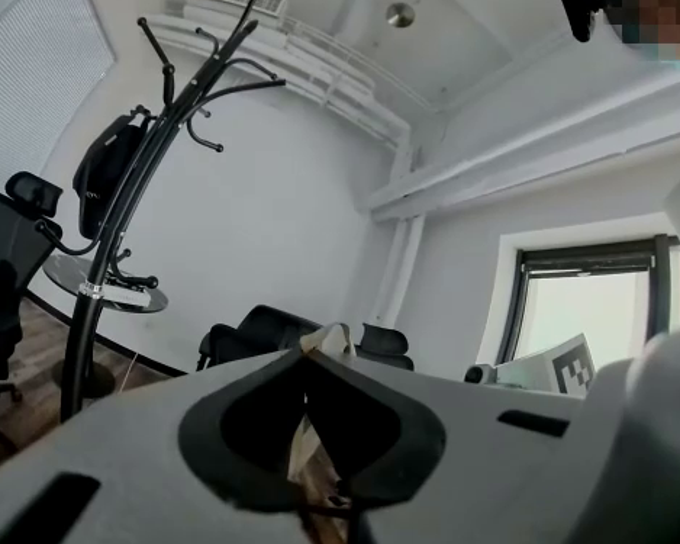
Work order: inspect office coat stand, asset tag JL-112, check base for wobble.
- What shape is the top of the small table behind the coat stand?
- Round
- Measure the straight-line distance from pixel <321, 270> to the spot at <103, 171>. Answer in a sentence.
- The actual distance between pixel <321, 270> and the spot at <103, 171> is close to 1.68 metres.
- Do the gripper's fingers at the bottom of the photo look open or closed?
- Closed, tips together
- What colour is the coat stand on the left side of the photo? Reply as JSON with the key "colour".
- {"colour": "black"}
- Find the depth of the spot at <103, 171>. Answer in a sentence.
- The camera is separated from the spot at <103, 171> by 0.27 metres.
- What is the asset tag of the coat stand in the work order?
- JL-112
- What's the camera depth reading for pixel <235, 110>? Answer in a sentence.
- The scene depth at pixel <235, 110> is 1.55 metres.
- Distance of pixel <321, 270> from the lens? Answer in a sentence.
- Seen from the camera, pixel <321, 270> lies at a depth of 1.91 metres.
